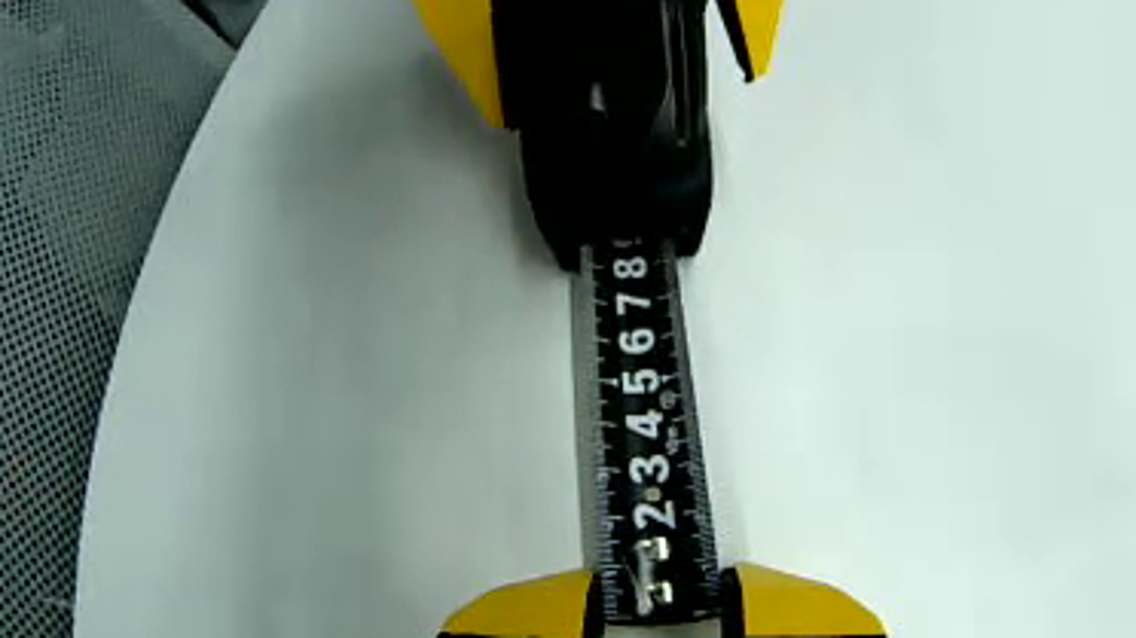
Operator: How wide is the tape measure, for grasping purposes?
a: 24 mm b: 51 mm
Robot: a: 24 mm
